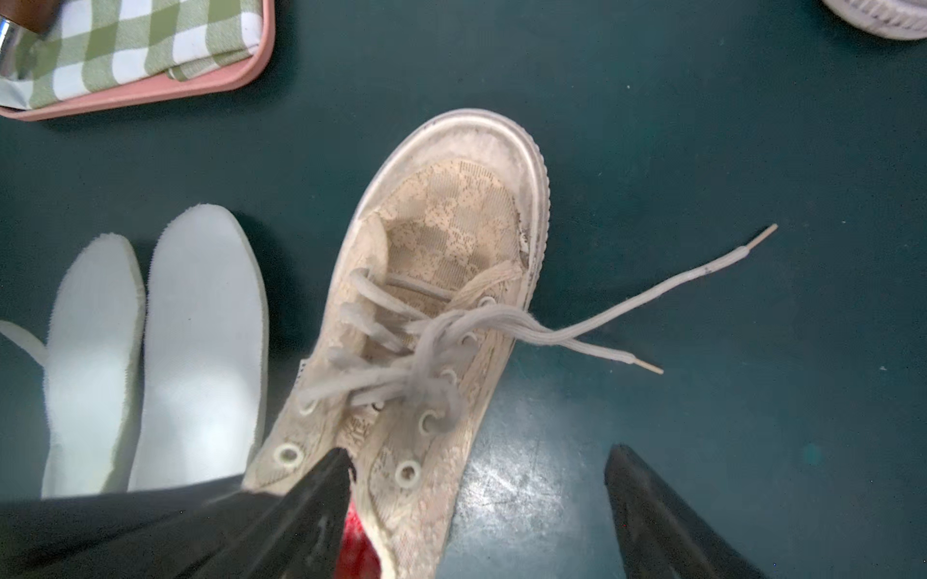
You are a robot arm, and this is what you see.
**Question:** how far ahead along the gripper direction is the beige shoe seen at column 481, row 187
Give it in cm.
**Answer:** 10.0 cm ahead.

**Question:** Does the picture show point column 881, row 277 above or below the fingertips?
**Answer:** Point column 881, row 277 appears above the fingertips in the picture.

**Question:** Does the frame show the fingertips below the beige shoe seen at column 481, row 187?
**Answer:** Yes.

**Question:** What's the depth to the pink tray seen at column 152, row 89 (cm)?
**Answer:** Approximately 21.5 cm.

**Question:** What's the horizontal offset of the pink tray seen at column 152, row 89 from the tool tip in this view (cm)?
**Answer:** Maybe 21.2 cm to the left.

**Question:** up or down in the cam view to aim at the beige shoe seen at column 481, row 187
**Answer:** Head up to aim at the beige shoe seen at column 481, row 187.

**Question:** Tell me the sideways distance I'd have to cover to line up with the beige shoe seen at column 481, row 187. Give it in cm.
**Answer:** 0.5 cm to the right to line up with the beige shoe seen at column 481, row 187.

